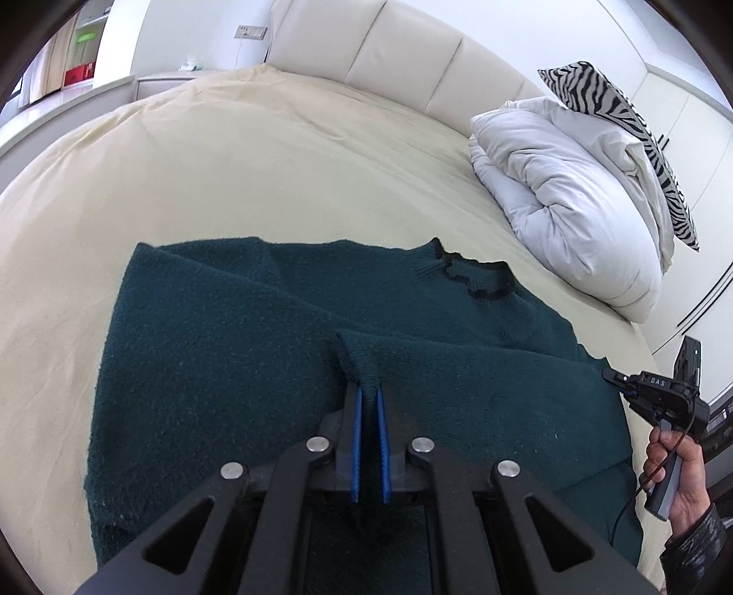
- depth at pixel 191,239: 6 inches
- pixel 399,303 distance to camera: 8 inches
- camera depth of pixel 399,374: 6 inches
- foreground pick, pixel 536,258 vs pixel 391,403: Pixel 391,403
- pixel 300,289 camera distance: 6 inches
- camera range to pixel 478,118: 21 inches
